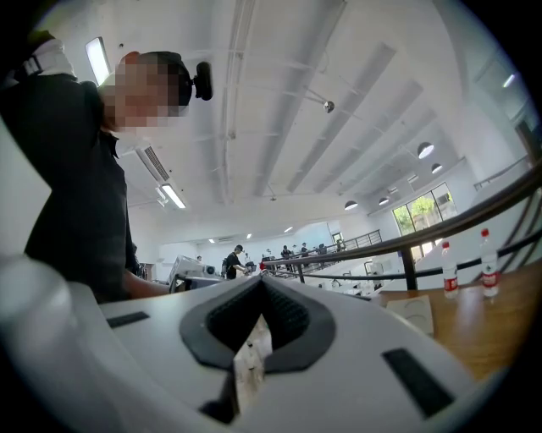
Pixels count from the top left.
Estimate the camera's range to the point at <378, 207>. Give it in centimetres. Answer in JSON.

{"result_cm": 561}

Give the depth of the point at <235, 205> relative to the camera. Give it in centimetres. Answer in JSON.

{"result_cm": 484}

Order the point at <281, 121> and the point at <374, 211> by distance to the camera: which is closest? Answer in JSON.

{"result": "point at <281, 121>"}

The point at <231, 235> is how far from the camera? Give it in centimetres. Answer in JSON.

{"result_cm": 457}

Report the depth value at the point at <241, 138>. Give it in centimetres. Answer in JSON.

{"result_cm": 267}

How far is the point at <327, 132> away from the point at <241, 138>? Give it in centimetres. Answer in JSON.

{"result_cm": 236}

